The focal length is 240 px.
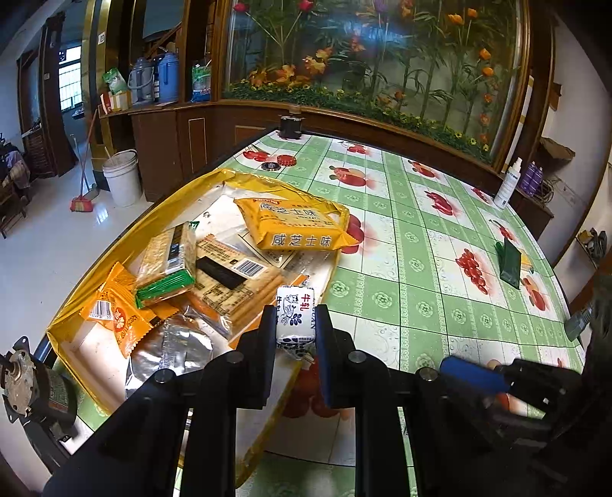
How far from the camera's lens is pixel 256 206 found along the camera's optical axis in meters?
0.205

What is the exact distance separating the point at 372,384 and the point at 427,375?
0.020m

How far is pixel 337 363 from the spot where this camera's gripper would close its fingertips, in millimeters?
57

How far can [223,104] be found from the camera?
112.8cm

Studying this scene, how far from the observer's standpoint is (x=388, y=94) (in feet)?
3.325

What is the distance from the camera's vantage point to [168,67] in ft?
3.188

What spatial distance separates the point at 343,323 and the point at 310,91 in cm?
130.2

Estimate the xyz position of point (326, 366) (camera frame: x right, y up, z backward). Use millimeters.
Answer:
(11, -41, -75)

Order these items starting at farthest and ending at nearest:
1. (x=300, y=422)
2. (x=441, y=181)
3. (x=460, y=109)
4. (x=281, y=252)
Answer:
(x=460, y=109) → (x=441, y=181) → (x=281, y=252) → (x=300, y=422)

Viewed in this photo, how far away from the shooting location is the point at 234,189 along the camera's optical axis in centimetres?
30.5

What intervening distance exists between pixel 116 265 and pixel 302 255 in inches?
7.06

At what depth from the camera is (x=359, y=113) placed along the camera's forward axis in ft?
3.658

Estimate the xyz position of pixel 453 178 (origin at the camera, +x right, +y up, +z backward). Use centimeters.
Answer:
(47.8, 21.8, -56.4)

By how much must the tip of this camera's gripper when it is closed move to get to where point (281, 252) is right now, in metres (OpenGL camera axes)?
(-0.011, 0.034, -0.079)

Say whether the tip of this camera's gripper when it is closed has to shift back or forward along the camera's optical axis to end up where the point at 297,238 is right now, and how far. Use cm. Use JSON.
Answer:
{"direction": "forward", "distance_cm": 5.9}

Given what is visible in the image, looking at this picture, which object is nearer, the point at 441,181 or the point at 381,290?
the point at 381,290

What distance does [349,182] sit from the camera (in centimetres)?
41.3

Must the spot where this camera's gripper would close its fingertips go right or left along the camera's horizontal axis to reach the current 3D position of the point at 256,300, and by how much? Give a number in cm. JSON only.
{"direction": "left", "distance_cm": 2.4}

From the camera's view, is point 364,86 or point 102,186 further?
point 102,186

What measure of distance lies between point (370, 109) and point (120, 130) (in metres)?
1.842

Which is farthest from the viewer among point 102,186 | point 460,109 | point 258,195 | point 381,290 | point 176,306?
point 102,186

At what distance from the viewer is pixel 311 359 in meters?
0.175

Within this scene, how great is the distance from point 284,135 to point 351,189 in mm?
297

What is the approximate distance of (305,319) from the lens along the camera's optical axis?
0.367ft

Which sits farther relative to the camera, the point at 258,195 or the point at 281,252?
the point at 258,195

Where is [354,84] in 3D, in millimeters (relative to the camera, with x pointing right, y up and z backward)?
(327, 908, -1025)

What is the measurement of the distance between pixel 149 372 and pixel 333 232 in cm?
18.4
